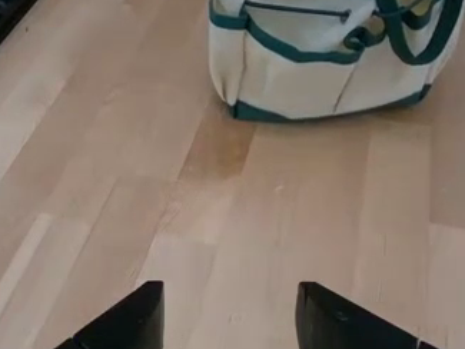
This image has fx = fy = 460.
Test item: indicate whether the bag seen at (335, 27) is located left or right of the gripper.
right
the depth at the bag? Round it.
31 centimeters
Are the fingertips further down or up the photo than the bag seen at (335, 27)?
down
